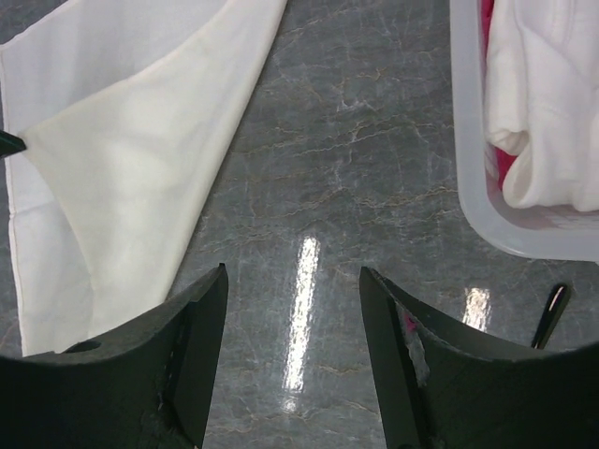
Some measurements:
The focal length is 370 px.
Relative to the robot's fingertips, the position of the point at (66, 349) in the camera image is lower.
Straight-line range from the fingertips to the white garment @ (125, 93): 38.0 centimeters.
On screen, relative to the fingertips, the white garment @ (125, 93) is higher.
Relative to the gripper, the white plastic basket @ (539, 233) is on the right.
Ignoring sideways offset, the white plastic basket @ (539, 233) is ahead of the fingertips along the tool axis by 3.5 centimeters.
